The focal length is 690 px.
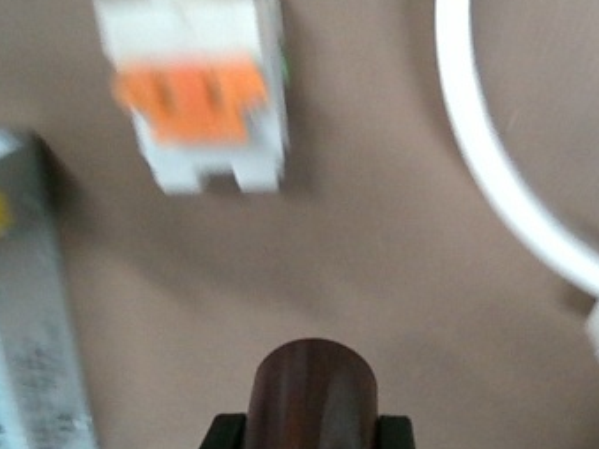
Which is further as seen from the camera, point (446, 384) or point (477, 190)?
point (446, 384)

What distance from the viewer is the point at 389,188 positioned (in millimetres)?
191

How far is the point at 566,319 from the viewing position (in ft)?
0.65

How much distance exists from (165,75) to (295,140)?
4.5 centimetres

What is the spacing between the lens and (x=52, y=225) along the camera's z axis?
8.40 inches

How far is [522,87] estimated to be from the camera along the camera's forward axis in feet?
0.57

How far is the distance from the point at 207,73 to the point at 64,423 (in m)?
0.13

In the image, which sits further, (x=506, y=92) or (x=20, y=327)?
(x=20, y=327)

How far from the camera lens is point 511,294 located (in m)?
0.20

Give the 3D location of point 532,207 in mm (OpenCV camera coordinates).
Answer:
(56, -4, 160)

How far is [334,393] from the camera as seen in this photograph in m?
0.14

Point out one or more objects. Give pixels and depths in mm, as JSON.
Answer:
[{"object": "capacitor", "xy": [310, 409], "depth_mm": 137}]

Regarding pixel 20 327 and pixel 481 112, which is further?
pixel 20 327

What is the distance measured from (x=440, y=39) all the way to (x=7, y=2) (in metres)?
0.12

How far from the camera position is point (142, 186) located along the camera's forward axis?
0.20 m

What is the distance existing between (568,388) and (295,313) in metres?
0.09

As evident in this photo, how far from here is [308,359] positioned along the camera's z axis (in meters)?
0.15

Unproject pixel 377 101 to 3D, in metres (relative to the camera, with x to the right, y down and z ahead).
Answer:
(0.021, -0.033, 0.182)
